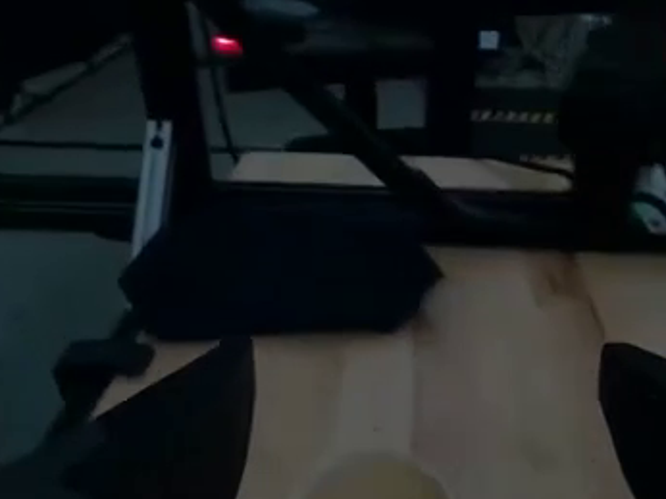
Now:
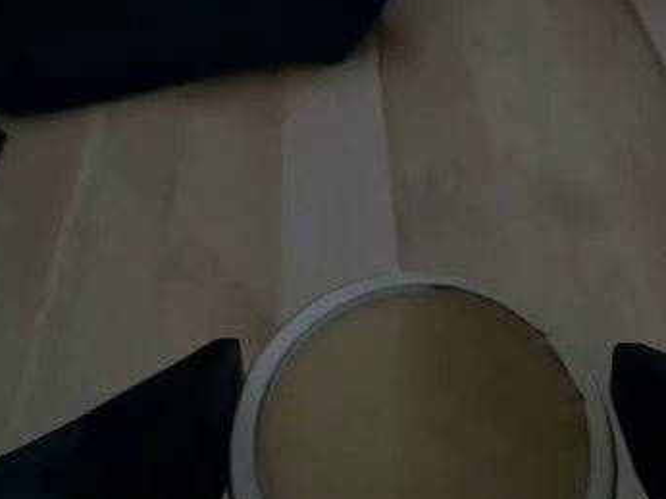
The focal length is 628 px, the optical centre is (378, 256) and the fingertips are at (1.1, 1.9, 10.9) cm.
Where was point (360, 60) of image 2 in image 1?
[402, 333]
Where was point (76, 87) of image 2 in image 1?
[208, 327]
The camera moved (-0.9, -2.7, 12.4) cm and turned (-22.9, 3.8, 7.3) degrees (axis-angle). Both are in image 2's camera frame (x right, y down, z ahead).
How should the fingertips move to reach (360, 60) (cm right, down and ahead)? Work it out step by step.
In image 1: (402, 333)
Lens distortion: small
Without the rotation = (402, 333) rotated by (22.9, -3.8, -7.3) degrees = (353, 77)
Disparity in y = 77 - 60 = 17 px
Pixels from centre = 77 - 256 = -179 px
Depth = (focal length × move down - pixels from centre × move ahead) / disparity = (628 × (-2.7) - (-179) × 12.4) / 17 = (-1695.6 - (-2219.6)) / 17 = 524 / 17 = 30.8 cm
Right of the camera = (x - centre x) × depth / focal length = (360 - 378) × 30.8 / 628 = -0.9 cm
Down from the camera = (y - centre y) × depth / focal length = (60 - 256) × 30.8 / 628 = -9.6 cm
Offset = (right, down, depth) - fingertips = (-0.9, -9.6, 30.8) - (1.1, 1.9, 10.9) = (-2.0, -11.5, 19.9) cm
Between the fingers? no
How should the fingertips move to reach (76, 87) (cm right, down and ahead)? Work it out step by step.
In image 1: (208, 327)
Lens distortion: small
Without the rotation = (208, 327) rotated by (22.9, -3.8, -7.3) degrees = (151, 96)
Disparity in x = 151 - 76 = 75 px
Pixels from centre = 151 - 378 = -227 px
Depth = (focal length × move right - pixels from centre × move ahead) / disparity = (628 × (-0.9) - (-227) × 12.4) / 75 = (-565.2 - (-2814.8)) / 75 = 2249.6 / 75 = 30.0 cm
Right of the camera = (x - centre x) × depth / focal length = (76 - 378) × 30.0 / 628 = -14.4 cm
Down from the camera = (y - centre y) × depth / focal length = (87 - 256) × 30.0 / 628 = -8.1 cm
Offset = (right, down, depth) - fingertips = (-14.4, -8.1, 30.0) - (1.1, 1.9, 10.9) = (-15.5, -10.0, 19.1) cm
Between the fingers? no
